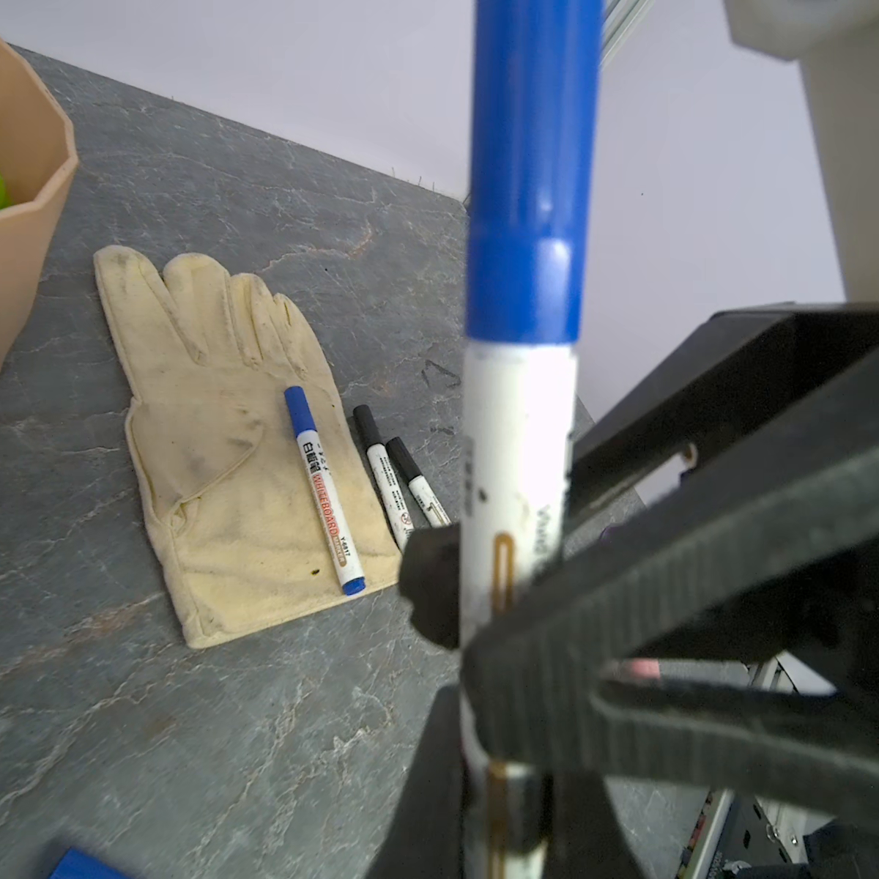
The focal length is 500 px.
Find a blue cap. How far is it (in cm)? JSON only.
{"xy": [538, 41], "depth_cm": 4.5}
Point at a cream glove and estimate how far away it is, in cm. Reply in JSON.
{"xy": [216, 343], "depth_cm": 32.3}
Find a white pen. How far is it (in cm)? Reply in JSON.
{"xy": [402, 459], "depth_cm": 37.5}
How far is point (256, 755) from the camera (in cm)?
23.2
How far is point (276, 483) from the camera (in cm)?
30.6
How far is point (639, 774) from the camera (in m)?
0.06
